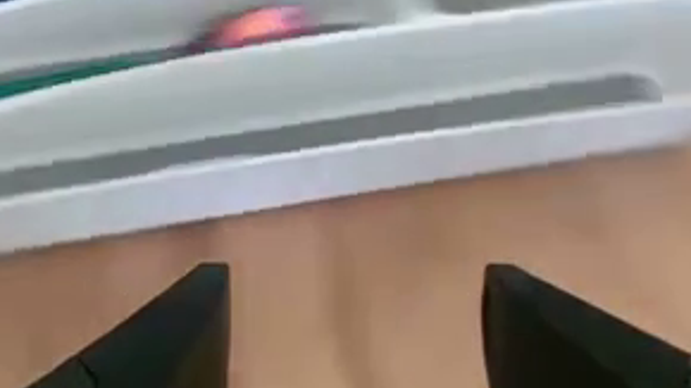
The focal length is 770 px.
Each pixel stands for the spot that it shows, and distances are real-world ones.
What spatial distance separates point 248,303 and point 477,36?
14.3 cm

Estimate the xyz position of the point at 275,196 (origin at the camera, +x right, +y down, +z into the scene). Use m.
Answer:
(-0.028, 0.001, 0.302)

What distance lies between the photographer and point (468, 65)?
333mm

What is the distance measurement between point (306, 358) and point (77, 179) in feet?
0.397

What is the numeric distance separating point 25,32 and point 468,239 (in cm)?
21.2

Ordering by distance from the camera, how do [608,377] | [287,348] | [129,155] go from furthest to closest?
[129,155], [287,348], [608,377]

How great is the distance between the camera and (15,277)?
0.954ft

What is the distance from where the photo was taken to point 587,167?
1.099 feet

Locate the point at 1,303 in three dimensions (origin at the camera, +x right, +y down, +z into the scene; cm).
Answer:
(-13.1, 4.2, 28.4)

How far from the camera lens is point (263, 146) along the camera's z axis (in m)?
0.327

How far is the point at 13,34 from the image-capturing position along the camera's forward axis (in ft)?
1.083

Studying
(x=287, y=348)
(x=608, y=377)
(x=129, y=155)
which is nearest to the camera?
(x=608, y=377)

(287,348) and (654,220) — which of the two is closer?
(287,348)

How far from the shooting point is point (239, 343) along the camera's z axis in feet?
0.927

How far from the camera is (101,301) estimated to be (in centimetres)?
28.8

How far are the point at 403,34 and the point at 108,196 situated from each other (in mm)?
133

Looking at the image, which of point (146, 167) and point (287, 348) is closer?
point (287, 348)

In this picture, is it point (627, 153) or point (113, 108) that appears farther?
point (627, 153)

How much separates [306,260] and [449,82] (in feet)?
0.336

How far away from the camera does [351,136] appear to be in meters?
0.336

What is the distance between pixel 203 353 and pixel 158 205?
216mm

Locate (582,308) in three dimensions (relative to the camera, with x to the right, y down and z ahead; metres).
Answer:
(0.028, 0.013, 0.094)

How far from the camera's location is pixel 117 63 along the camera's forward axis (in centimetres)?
34.2
